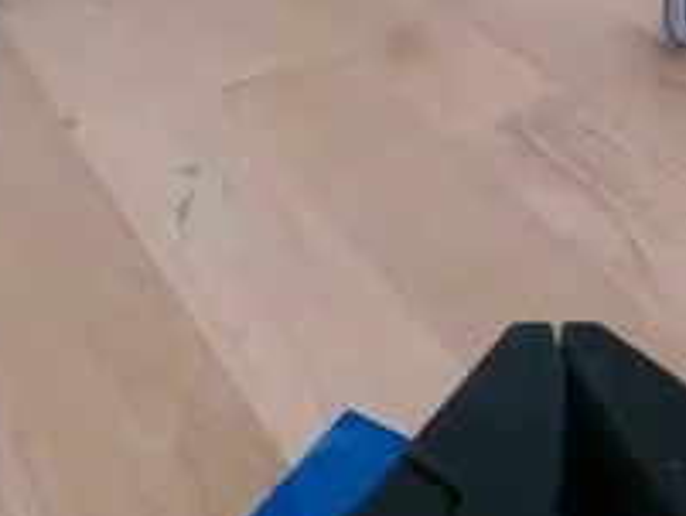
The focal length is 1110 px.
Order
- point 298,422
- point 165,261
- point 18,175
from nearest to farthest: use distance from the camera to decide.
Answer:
1. point 298,422
2. point 165,261
3. point 18,175

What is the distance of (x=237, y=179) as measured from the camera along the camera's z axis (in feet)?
1.06

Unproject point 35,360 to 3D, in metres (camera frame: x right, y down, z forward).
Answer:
(-0.072, 0.024, 0.273)

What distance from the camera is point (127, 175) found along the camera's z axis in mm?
330

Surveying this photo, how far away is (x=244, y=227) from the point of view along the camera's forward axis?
0.31 meters

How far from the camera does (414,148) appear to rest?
1.084ft

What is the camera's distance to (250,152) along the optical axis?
1.100 ft

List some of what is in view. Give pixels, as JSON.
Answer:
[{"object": "blue block", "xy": [322, 497]}]

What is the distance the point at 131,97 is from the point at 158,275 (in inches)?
3.69

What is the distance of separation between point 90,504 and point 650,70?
0.734 feet

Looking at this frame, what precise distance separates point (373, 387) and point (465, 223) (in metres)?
0.07

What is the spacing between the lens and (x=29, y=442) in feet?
0.83

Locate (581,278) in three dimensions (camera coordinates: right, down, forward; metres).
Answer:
(0.061, 0.005, 0.279)

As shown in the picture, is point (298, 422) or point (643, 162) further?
point (643, 162)

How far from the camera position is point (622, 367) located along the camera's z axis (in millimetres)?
92

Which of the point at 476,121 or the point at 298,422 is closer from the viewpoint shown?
the point at 298,422

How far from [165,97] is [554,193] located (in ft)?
0.44

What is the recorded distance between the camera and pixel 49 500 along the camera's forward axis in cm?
23.9
